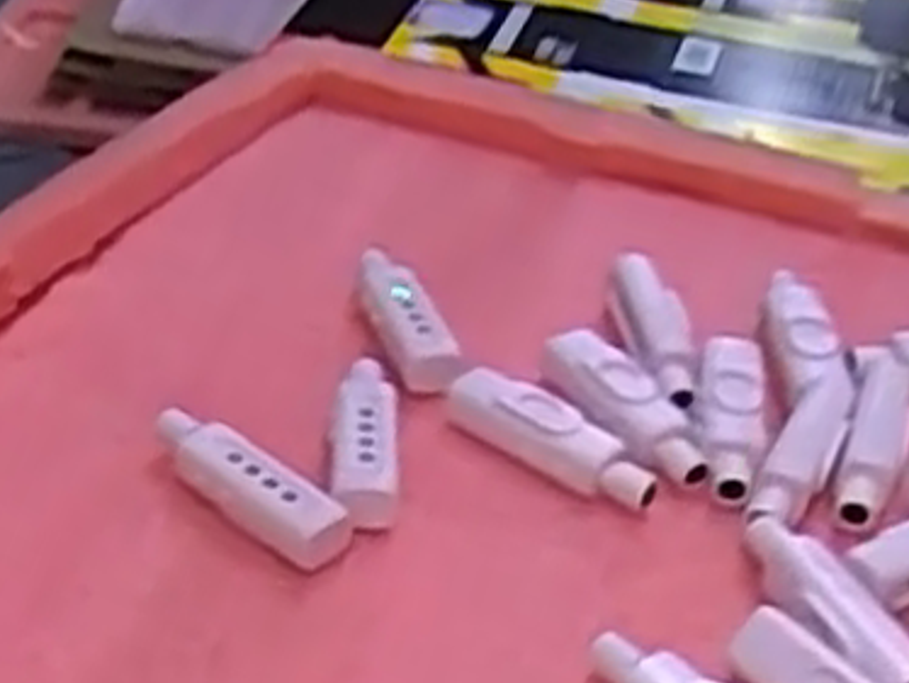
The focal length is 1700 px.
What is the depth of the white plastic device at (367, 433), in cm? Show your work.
Edges: (366, 357), (362, 529)
True span ≈ 4.1 cm
Span in pixels = √((366 - 362)² + (529 - 357)²) = 172 px
Depth = focal length × true span / span in pixels = 1700 × 4.1 / 172 = 40.5 cm
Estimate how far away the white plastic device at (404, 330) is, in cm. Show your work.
Edges: (364, 250), (445, 388)
True span ≈ 4.2 cm
Span in pixels = √((445 - 364)² + (388 - 250)²) = 160 px
Depth = focal length × true span / span in pixels = 1700 × 4.2 / 160 = 44.6 cm
